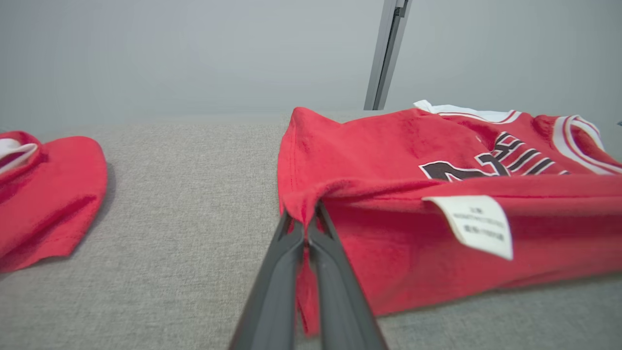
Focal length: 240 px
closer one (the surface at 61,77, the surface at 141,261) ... the surface at 141,261
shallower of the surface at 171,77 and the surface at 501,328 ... the surface at 501,328
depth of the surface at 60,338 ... 12 cm
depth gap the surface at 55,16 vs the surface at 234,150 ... 17 cm
